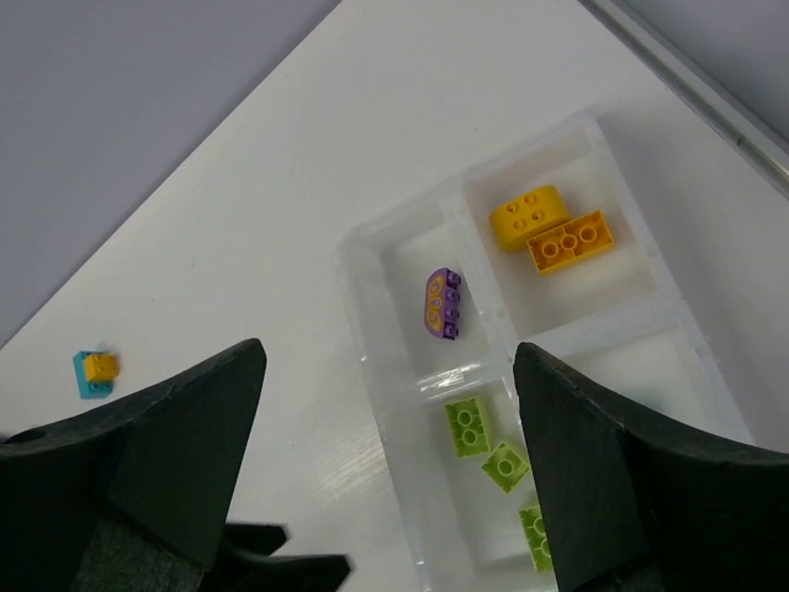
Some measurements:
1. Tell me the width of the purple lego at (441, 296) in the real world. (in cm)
Roughly 3.0 cm.
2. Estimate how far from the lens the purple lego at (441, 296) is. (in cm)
It's 42.7 cm away.
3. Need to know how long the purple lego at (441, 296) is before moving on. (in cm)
Maybe 6.1 cm.
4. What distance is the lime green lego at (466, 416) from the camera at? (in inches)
Roughly 16.5 in from the viewpoint.
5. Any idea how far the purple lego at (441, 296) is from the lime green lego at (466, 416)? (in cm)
roughly 10.6 cm
